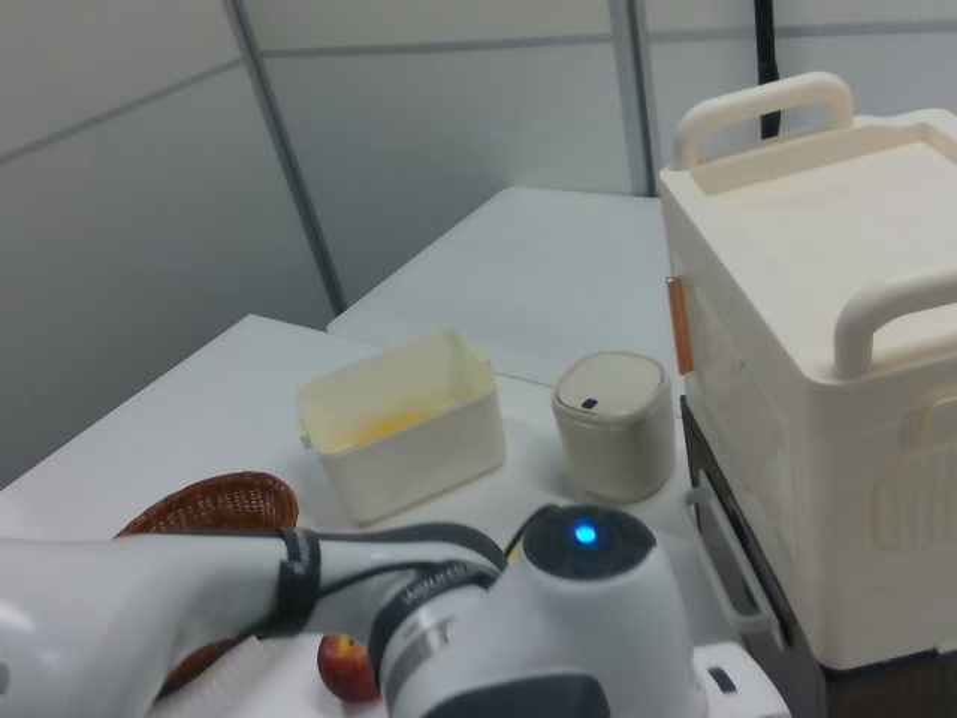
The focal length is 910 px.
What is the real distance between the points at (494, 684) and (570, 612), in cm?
5.4
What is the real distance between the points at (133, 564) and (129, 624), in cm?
3.8
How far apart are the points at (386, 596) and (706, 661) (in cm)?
20.7
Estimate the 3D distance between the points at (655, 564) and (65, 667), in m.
0.285
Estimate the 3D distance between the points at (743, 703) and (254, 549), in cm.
30.4
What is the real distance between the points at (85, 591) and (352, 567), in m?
0.175
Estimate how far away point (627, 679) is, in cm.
48.0
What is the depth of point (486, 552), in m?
0.578
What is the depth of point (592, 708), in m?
0.474
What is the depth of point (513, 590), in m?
0.480
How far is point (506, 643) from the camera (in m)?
0.469
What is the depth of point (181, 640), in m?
0.465
